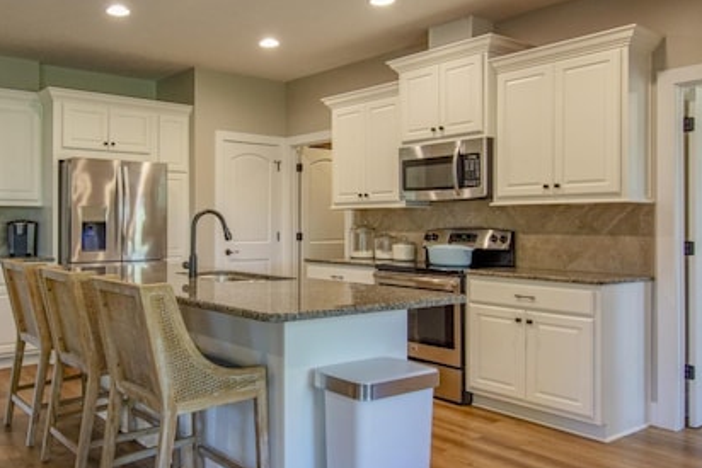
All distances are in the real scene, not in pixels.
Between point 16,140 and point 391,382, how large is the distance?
421 centimetres

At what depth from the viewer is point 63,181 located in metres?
4.95

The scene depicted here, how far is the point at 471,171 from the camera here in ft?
14.3

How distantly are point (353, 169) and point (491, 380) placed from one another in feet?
6.69

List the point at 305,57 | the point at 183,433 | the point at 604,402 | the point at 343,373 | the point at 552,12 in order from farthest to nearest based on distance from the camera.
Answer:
the point at 305,57 > the point at 552,12 > the point at 604,402 > the point at 183,433 > the point at 343,373

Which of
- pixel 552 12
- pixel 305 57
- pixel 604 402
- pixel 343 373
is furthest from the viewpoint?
pixel 305 57

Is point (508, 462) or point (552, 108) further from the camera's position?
point (552, 108)

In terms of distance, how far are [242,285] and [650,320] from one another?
7.78 feet

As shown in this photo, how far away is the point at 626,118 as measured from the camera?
12.0 ft

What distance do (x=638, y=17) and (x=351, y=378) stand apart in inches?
116

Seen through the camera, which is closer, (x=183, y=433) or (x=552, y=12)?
(x=183, y=433)

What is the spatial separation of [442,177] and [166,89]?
315cm

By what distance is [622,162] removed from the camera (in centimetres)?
367

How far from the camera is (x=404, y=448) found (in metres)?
2.36

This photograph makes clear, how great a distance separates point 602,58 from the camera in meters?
3.73

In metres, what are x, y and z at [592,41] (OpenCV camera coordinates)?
(1.31, -1.06, 3.74)

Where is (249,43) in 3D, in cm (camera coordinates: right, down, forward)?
(-80, -149, 503)

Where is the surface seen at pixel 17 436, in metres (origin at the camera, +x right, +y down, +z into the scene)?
(-1.80, 1.10, 3.33)

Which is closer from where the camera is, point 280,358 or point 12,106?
point 280,358

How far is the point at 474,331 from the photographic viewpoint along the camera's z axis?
161 inches

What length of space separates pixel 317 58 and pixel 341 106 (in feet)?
1.80

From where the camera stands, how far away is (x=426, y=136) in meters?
4.58

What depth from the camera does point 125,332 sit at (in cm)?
227
